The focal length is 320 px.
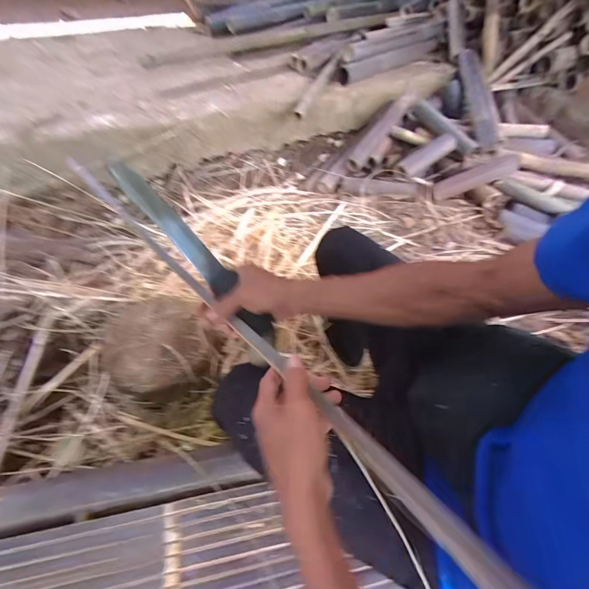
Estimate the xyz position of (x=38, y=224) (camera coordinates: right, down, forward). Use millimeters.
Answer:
(-920, -251, 1136)

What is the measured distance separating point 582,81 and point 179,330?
82.08 inches

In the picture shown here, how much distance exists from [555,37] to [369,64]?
2.856 ft

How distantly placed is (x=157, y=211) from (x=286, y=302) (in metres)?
0.23

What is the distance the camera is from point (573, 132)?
4.844 feet

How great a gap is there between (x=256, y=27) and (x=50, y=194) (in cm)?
138.7

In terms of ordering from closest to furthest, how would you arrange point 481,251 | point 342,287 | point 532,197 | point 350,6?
point 342,287 < point 481,251 < point 532,197 < point 350,6

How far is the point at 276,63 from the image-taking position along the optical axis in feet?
5.08

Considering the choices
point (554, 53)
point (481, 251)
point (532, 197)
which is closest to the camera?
point (481, 251)

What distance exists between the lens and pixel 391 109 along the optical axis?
1.54m

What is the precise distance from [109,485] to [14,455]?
1.659 ft

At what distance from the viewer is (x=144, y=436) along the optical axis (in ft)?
2.57

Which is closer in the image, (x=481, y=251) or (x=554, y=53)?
(x=481, y=251)

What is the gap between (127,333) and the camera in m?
0.78

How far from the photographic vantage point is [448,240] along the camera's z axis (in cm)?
125.3

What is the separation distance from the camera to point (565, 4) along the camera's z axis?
4.607 feet

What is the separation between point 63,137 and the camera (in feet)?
3.79

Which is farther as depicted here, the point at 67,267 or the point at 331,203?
the point at 331,203

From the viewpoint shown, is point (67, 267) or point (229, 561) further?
point (67, 267)

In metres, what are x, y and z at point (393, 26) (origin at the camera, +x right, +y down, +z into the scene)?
(0.529, -1.435, 1.691)

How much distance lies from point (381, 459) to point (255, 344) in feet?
0.62

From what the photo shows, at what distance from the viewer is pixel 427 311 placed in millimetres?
409

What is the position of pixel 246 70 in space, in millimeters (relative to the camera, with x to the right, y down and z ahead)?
(-224, -1055, 1486)
